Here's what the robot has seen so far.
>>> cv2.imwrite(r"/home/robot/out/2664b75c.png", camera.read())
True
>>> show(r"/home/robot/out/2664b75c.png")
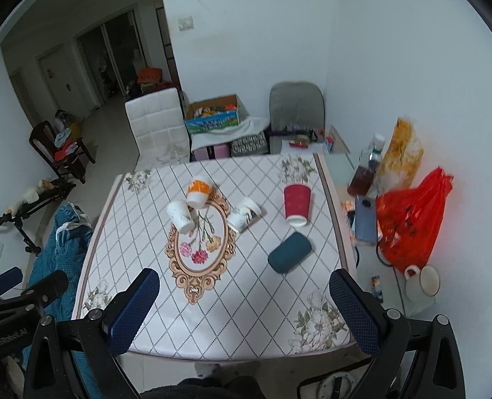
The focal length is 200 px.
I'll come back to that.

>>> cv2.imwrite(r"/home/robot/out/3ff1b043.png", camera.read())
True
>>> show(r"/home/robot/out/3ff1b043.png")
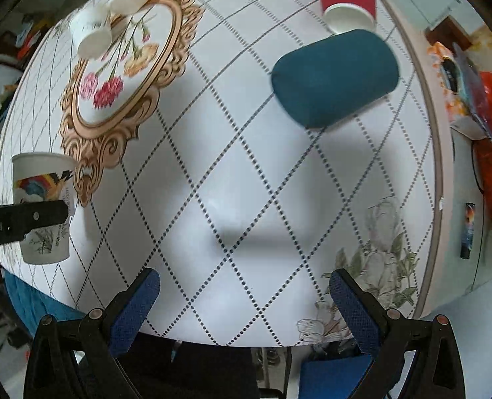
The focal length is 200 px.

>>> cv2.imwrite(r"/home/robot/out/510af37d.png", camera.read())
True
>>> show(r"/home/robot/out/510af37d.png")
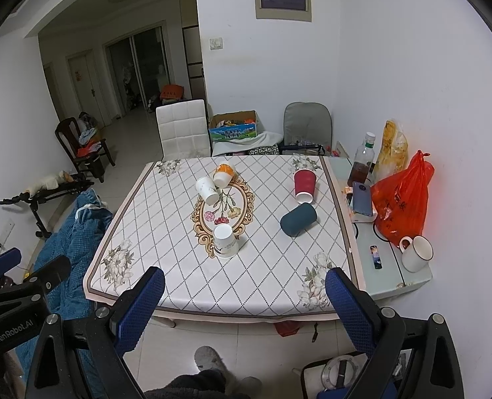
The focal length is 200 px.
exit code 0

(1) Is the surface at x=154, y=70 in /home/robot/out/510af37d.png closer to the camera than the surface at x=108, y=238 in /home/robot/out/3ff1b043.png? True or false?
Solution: false
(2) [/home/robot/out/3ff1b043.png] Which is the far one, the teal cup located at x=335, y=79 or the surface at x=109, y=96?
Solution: surface at x=109, y=96
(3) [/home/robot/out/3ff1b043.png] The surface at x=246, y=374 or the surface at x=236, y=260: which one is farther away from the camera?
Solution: surface at x=246, y=374
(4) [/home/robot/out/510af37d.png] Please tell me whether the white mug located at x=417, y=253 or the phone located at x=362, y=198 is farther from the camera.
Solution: phone
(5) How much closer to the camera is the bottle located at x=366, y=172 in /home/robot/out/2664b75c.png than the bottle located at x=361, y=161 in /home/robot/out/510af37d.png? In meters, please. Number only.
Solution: 0.126
